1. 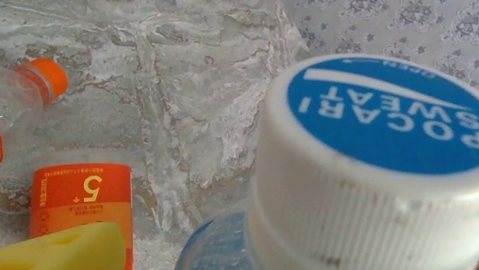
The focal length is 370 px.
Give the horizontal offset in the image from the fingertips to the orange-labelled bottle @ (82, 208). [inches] left by 4.5 inches
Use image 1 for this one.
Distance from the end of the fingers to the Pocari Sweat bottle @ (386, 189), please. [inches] about 2.1 inches
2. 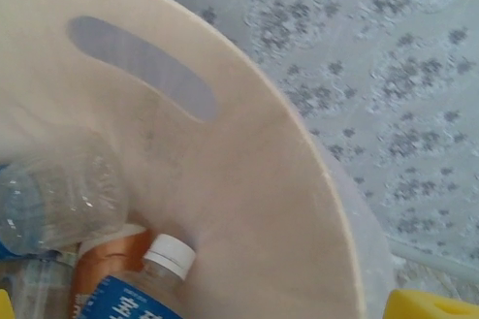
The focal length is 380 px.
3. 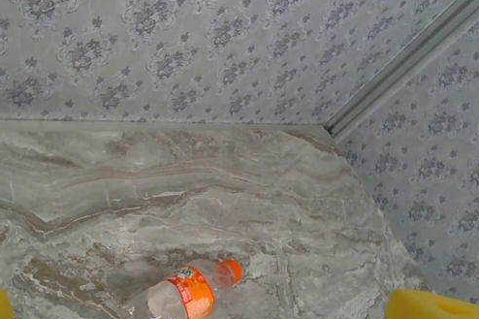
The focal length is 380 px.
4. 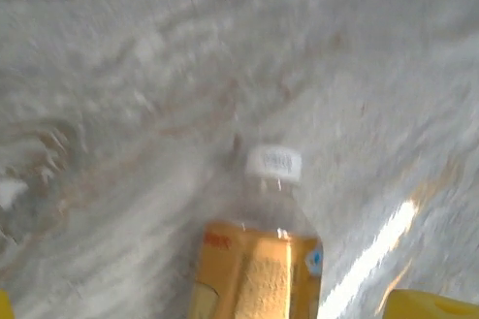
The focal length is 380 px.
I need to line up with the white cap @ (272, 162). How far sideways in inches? right by 1.6 inches
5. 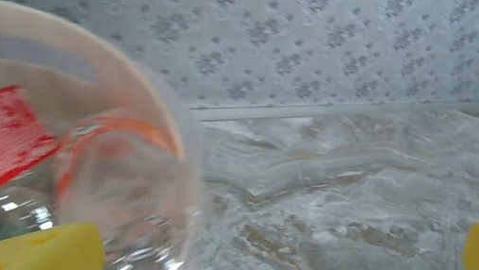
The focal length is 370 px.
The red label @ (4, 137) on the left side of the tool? yes
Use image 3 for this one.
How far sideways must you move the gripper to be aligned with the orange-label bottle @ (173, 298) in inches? left by 0.8 inches
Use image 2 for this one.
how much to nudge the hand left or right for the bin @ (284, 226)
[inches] right by 1.5 inches
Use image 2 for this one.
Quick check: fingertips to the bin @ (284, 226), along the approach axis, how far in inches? about 2.8 inches
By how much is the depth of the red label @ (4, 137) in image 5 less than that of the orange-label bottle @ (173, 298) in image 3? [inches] 6.3 inches
